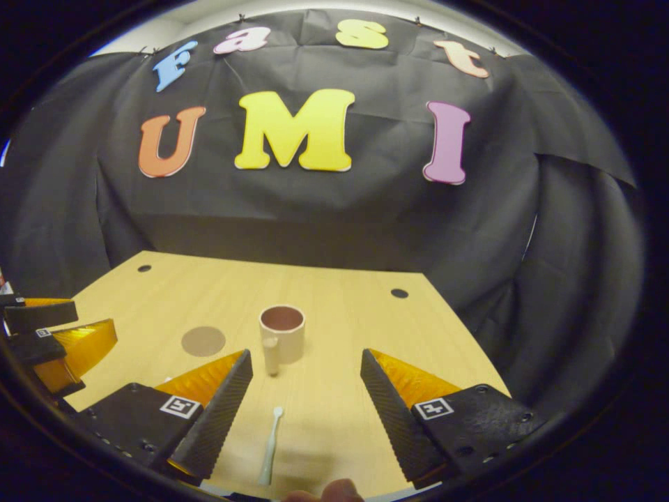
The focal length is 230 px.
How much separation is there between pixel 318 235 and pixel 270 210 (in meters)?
0.167

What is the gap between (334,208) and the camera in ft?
2.146

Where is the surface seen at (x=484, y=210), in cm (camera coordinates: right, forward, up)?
(52.1, 66.1, 17.1)

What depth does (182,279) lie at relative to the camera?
56.3 cm

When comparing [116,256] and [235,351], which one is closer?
[235,351]

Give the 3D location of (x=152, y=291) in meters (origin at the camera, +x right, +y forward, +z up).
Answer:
(-0.496, 0.477, -0.113)

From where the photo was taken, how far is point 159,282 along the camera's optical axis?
0.523m

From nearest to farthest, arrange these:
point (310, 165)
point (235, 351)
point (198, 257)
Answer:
point (235, 351)
point (310, 165)
point (198, 257)

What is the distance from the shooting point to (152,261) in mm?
642

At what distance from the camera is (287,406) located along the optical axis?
25.2 cm

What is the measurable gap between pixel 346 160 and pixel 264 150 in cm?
23.4

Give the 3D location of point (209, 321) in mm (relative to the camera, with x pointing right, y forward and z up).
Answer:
(-265, 416, -168)

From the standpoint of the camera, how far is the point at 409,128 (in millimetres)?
561

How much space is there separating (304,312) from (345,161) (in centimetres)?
46.3

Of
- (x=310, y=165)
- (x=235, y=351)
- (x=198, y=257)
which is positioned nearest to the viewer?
(x=235, y=351)

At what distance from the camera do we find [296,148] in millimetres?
584

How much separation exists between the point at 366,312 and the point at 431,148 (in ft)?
1.834

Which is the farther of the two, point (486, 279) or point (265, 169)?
point (486, 279)

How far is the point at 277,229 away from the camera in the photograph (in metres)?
0.676

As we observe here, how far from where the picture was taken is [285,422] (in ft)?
0.731

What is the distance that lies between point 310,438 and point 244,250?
25.35 inches

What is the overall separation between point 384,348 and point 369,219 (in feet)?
1.377
